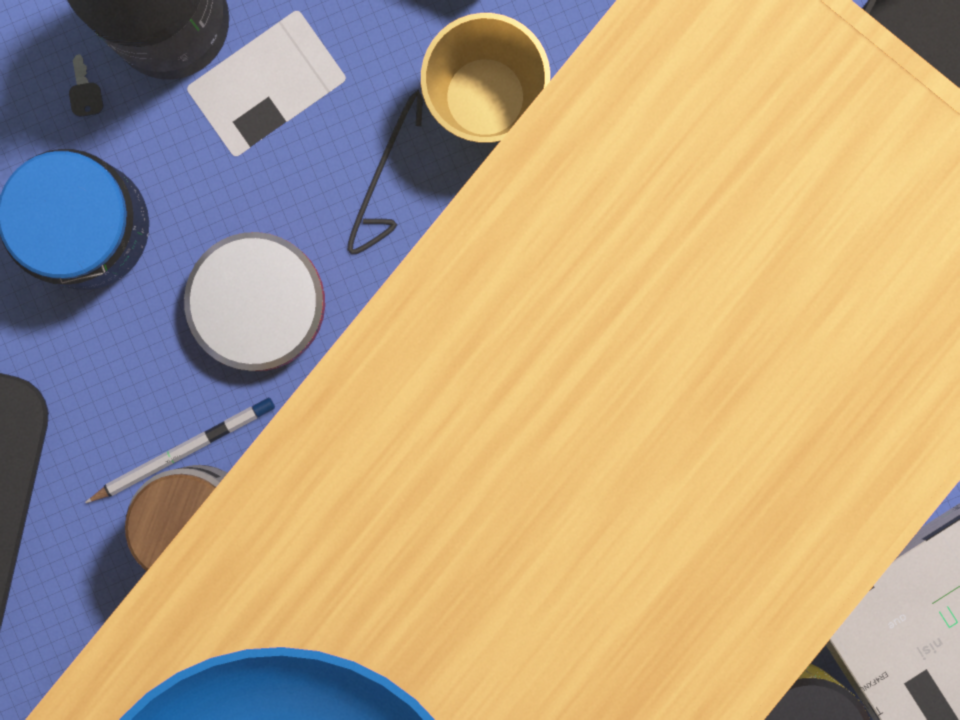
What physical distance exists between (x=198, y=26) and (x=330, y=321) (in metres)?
0.216

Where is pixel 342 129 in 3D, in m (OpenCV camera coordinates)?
(-0.086, -0.144, 1.599)

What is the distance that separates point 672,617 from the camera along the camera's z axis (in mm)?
915

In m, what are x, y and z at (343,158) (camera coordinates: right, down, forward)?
(-0.085, -0.126, 1.598)

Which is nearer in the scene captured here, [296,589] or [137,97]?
[296,589]

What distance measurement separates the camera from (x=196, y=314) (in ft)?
5.124

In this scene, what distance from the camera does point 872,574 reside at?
3.003ft

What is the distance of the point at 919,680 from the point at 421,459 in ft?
2.290

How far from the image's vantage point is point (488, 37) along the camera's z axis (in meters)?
1.542

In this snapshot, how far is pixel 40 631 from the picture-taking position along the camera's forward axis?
1594mm

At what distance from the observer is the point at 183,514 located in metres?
1.480

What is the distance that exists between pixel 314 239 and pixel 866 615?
411 millimetres

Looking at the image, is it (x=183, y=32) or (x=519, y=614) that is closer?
(x=519, y=614)

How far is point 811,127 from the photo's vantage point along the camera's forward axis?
0.918 m

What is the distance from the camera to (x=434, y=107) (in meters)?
1.500

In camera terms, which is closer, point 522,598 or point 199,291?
point 522,598

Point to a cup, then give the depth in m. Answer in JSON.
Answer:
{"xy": [483, 75], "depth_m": 1.595}

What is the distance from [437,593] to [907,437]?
17.8 centimetres
